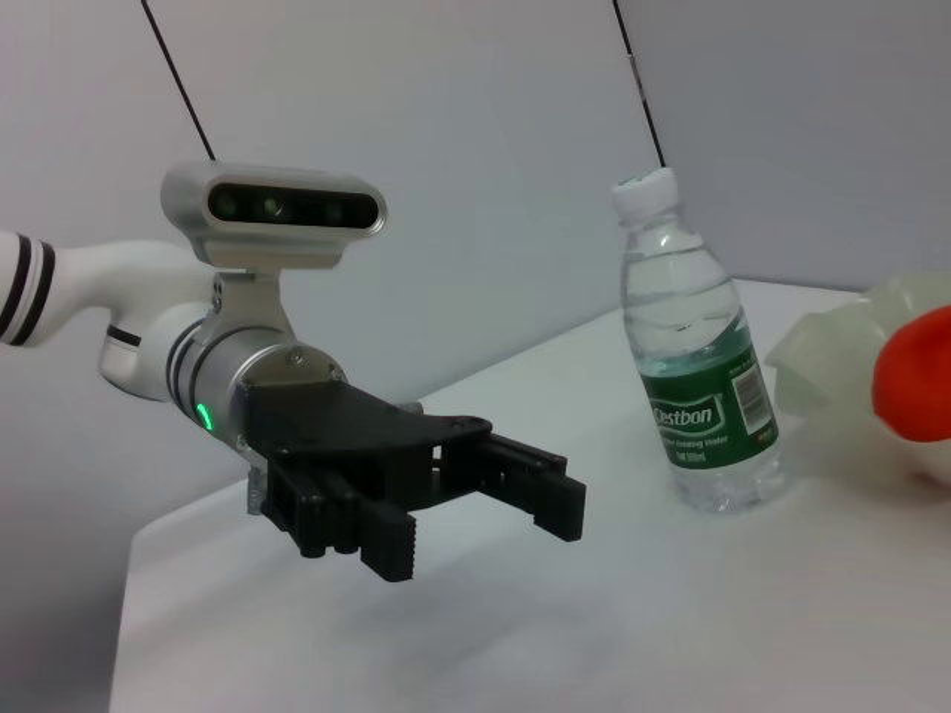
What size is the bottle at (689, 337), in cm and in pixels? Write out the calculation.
Actual size ≈ 17.7 cm
Edge pixels: (640, 180), (743, 508)
Size in pixels = √((743 - 640)² + (508 - 180)²) = 344 px
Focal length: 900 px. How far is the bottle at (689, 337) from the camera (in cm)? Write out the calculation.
Distance = focal length × actual size / size in pixels = 900 × 17.7 / 344 = 46.3 cm
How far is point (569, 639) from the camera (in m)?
0.420
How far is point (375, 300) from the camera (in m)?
0.868
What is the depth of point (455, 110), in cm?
85.0
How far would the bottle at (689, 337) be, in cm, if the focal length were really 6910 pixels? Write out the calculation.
Distance = focal length × actual size / size in pixels = 6910 × 17.7 / 344 = 355.5 cm
